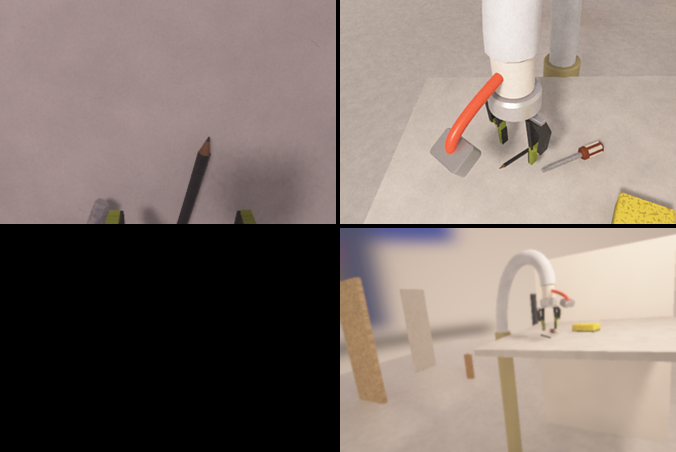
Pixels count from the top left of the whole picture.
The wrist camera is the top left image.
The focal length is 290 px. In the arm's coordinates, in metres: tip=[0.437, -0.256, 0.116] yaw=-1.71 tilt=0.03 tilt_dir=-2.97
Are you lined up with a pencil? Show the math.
Pencil: at (189, 200)
Where the gripper would land: (177, 177)
Offset right in the picture ≈ 0.007 m
Offset up in the picture ≈ -0.012 m
Picture right, in the arm's axes = (cos(yaw), sin(yaw)) = (cos(-1.71), sin(-1.71)) = (-0.139, -0.990)
Picture up, in the arm's axes = (-sin(yaw), cos(yaw)) = (0.990, -0.139)
Move = offset right * picture right + offset up * picture up = 0.007 * (-0.139, -0.990) + (-0.012) * (0.990, -0.139) = (-0.013, -0.005) m
Target = tip + move = (0.437, -0.256) + (-0.013, -0.005) = (0.424, -0.261) m
Length of the move = sqrt((-0.013)^2 + (-0.005)^2) = 0.014 m
Lined up (within 0.02 m)? 0.014 < 0.02, so yes
